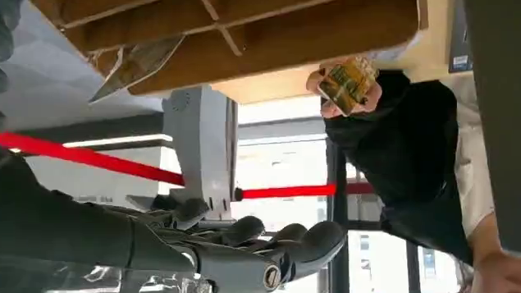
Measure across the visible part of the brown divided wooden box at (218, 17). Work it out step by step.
True span ≈ 21.2 cm
Edges: (56, 26), (426, 6)
Apparent span = √((426 − 56)² + (26 − 6)²) = 371 px
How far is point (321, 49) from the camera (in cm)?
19.7
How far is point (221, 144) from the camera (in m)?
1.539
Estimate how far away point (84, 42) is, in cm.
23.7
